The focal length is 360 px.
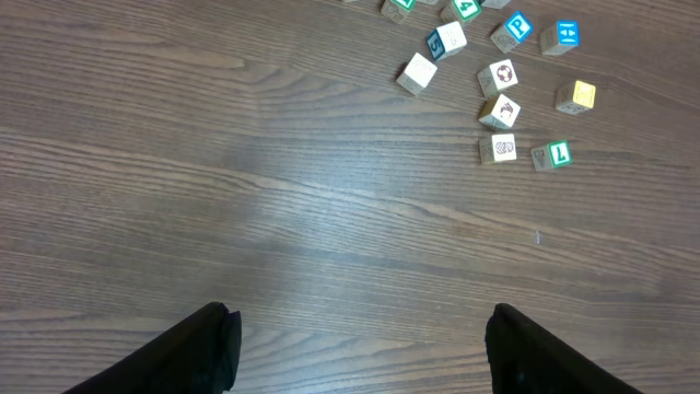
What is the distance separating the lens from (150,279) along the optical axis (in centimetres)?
35.6

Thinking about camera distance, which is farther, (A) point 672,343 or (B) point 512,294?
(A) point 672,343

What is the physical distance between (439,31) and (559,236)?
301 mm

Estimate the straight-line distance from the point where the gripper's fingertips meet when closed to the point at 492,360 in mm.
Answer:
37

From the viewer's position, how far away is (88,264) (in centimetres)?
34.4

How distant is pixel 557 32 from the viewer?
1.447 feet

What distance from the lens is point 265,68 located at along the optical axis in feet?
1.286

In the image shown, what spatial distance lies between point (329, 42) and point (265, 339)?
1.111 feet

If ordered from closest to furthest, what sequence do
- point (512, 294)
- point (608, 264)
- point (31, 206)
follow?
point (31, 206) → point (512, 294) → point (608, 264)

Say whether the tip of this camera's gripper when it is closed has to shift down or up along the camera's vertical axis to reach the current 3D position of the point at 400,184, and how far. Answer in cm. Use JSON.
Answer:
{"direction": "up", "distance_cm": 4.9}

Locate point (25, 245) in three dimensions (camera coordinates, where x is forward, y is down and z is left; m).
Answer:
(0.334, 0.046, 0.309)

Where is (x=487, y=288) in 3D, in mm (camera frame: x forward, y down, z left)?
(436, 112, -168)

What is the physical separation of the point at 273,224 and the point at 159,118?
0.529ft

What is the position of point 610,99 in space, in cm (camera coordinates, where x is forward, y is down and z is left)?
(49.0, -13.7, -36.3)

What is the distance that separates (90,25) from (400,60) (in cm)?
33.2

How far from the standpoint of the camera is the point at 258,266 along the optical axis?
14.93 inches

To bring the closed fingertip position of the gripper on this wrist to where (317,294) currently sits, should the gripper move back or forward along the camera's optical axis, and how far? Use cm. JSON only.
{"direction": "forward", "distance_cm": 29.6}

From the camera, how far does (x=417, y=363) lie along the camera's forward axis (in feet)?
1.348

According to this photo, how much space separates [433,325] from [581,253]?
0.227m

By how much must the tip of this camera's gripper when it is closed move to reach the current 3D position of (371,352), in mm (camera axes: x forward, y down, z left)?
(305, 142, -24)

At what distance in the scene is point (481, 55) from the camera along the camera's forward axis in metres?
0.450

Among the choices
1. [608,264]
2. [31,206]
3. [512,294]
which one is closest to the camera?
[31,206]

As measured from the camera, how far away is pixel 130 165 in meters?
0.358

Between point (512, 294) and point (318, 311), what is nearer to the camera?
point (318, 311)

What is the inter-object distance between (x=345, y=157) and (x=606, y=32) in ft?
1.380

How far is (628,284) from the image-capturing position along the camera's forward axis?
1.575 ft

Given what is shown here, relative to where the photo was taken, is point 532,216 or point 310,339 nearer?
point 310,339
